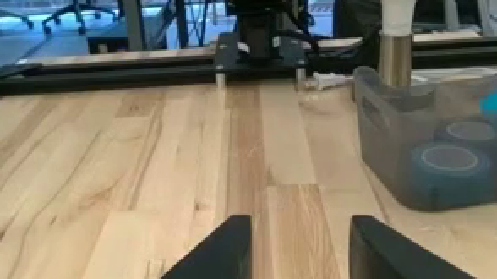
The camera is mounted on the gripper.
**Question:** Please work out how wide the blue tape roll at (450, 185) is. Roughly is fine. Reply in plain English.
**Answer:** The breadth of the blue tape roll at (450, 185) is about 6 cm.

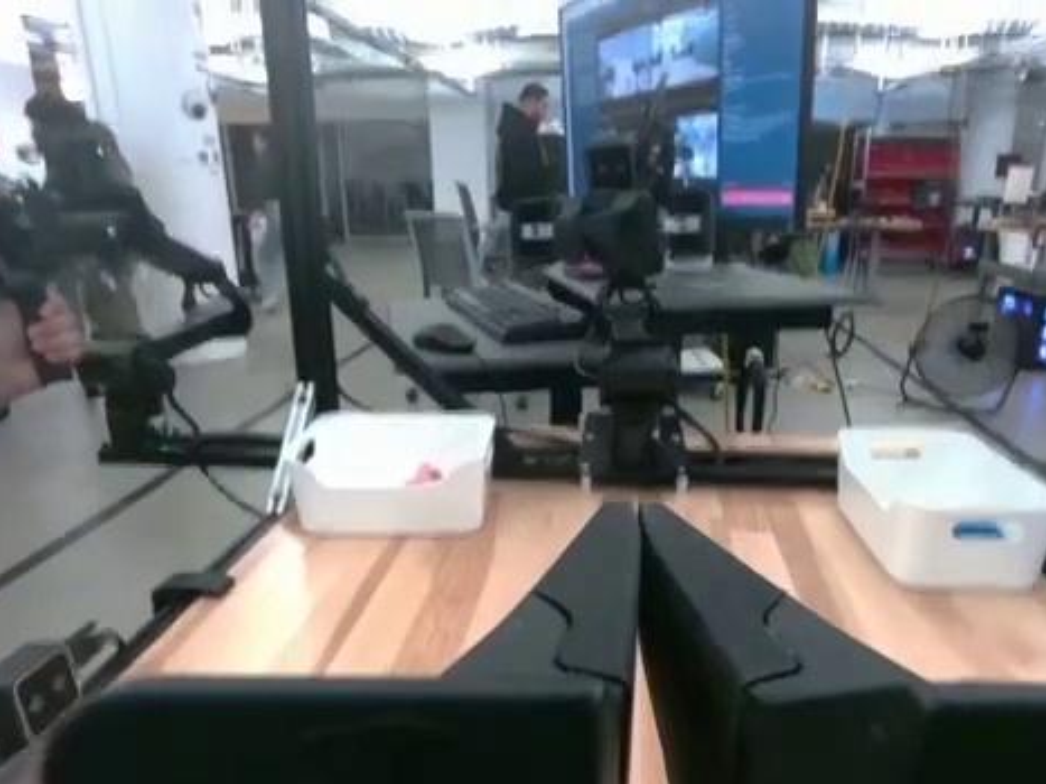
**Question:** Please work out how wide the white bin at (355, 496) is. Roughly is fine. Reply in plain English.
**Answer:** The breadth of the white bin at (355, 496) is about 19 cm.

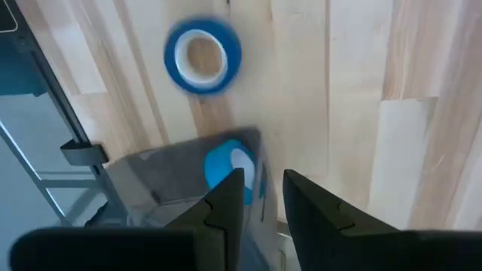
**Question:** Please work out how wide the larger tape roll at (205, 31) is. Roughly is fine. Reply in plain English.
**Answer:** The breadth of the larger tape roll at (205, 31) is about 7 cm.

